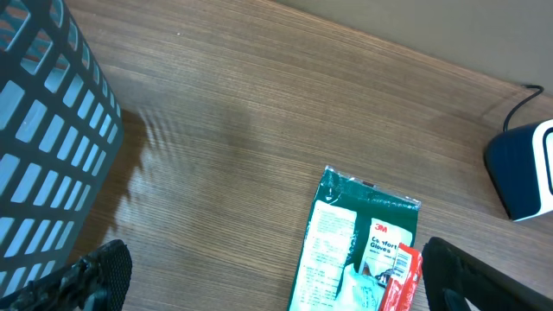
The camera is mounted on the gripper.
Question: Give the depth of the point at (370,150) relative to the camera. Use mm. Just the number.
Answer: 386

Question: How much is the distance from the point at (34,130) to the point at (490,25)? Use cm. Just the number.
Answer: 51.5

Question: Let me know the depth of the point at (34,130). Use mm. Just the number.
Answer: 179

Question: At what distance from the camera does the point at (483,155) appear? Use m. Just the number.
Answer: 0.410

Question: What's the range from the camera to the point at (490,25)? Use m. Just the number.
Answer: 0.377

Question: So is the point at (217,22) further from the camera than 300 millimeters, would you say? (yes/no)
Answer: Yes

